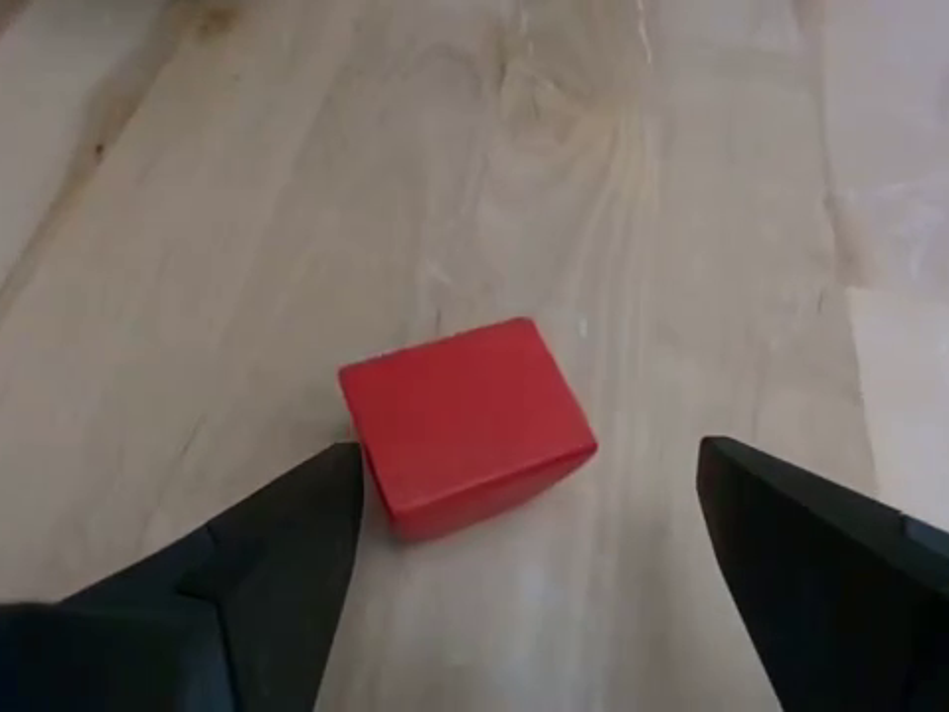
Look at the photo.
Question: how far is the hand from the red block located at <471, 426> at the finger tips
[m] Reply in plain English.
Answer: The distance separating the red block located at <471, 426> from the fingertips is 0.012 m.

